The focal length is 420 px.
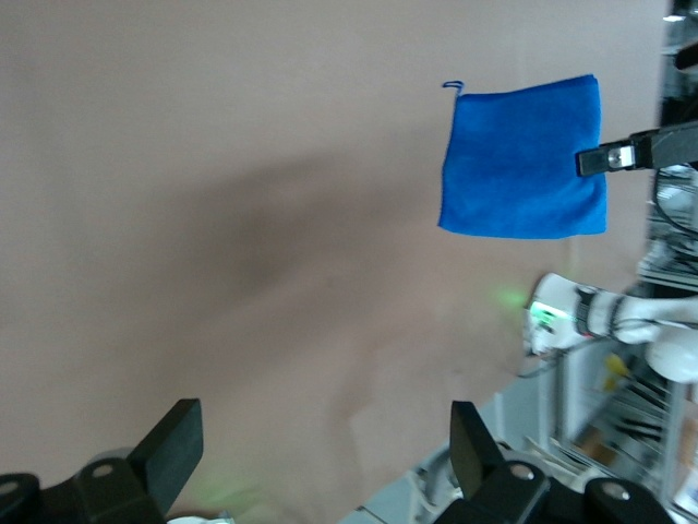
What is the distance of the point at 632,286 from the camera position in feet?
5.031

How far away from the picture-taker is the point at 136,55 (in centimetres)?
49.7

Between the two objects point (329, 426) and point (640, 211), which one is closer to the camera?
point (329, 426)

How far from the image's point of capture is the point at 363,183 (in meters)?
0.728

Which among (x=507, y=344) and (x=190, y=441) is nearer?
(x=190, y=441)

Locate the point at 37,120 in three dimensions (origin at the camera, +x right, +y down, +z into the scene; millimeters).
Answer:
(-341, -158, 454)

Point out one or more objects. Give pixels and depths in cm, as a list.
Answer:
- towel (522, 154): 37.6 cm

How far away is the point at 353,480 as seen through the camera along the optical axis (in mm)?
856

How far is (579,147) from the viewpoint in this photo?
35.9cm

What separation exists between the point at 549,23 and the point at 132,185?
94.7 cm

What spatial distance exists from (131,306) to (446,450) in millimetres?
811

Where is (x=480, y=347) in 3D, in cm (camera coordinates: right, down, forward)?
(31.3, 19.8, 103.1)

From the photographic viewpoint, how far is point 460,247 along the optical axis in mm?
913

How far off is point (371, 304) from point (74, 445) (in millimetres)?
493

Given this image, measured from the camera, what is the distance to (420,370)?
2.991 ft

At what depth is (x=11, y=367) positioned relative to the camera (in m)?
0.482

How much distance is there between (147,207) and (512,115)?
17.23 inches

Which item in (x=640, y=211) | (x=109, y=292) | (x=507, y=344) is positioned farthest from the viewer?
(x=640, y=211)
